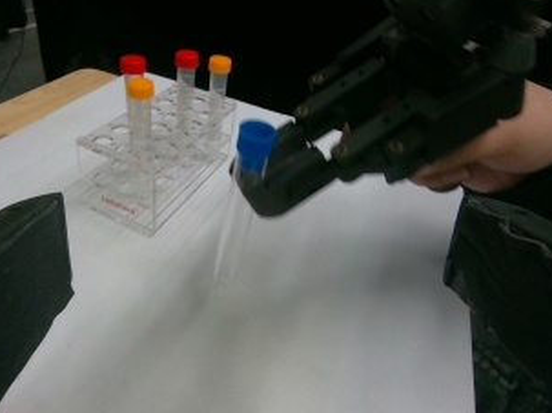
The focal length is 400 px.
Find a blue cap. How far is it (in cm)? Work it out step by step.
Pixel: (255, 139)
Edges: (250, 169), (260, 121)
Size in the image = √((260 - 250)² + (169 - 121)²) = 49 px
Physical size ≈ 2.2 cm
Depth = focal length × physical size / size in the image = 400 × 2.2 / 49 = 18.0 cm
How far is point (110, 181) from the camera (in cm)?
36.7
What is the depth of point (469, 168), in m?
0.234
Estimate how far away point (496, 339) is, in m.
0.073
